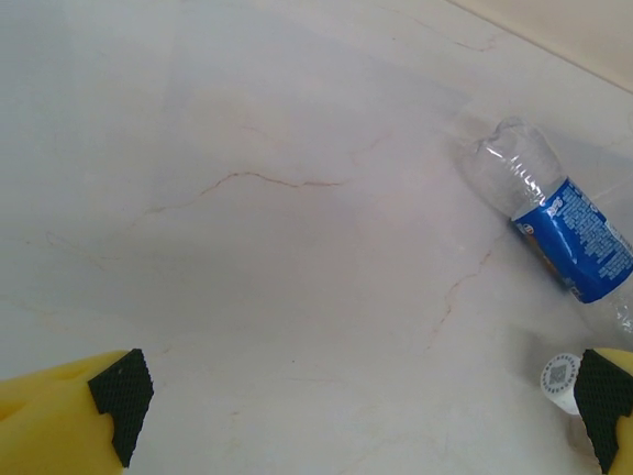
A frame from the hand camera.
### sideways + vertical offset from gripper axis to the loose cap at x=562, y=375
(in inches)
The gripper should go 4.7 in right and 4.8 in down.

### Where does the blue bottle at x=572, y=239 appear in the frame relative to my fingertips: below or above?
The blue bottle at x=572, y=239 appears above the fingertips in the frame.

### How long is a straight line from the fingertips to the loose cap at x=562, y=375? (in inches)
It measures 8.0 in.

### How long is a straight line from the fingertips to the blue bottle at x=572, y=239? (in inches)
It measures 9.9 in.

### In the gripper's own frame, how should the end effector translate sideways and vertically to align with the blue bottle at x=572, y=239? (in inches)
You'd move 5.8 in right and 2.9 in down.

